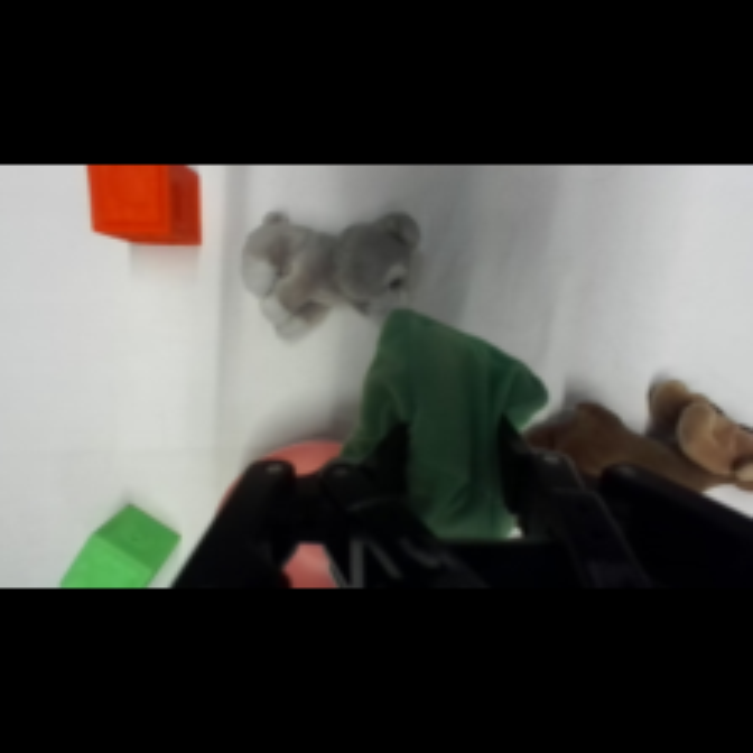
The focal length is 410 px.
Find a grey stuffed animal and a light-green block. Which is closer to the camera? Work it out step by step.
Grey stuffed animal: at (300, 273), depth ≈ 28.1 cm
Light-green block: at (129, 549), depth ≈ 32.9 cm
Depths: 28.1 < 32.9
Answer: grey stuffed animal
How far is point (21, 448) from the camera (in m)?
0.36
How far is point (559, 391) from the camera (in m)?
0.35
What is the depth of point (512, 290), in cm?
33.4
